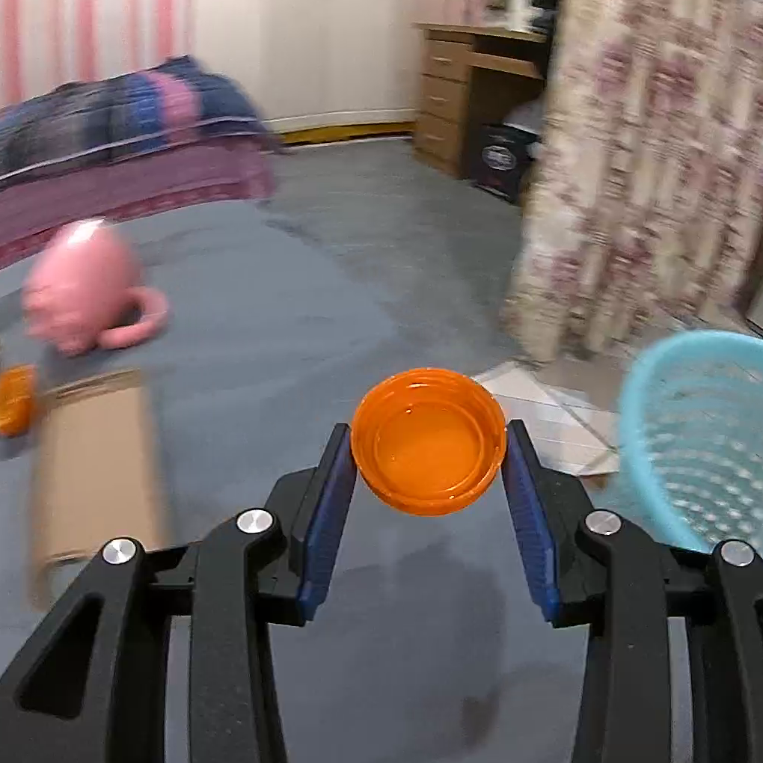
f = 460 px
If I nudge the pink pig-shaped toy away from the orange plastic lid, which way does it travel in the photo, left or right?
left
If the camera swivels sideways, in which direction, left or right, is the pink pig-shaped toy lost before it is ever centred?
right
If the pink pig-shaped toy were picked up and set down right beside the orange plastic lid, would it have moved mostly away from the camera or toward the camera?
toward the camera
